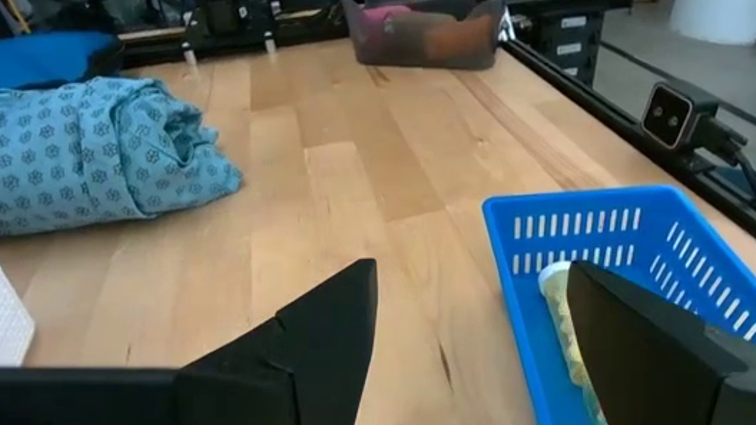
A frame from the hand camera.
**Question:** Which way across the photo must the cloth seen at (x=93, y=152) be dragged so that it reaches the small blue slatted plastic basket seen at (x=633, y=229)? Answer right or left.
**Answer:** right

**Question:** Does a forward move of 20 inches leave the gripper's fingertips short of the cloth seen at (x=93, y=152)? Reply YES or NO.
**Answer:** NO

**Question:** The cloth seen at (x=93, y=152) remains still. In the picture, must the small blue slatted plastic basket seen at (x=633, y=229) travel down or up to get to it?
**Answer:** up

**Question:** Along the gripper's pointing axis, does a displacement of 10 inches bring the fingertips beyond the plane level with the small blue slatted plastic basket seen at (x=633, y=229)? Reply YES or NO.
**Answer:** YES

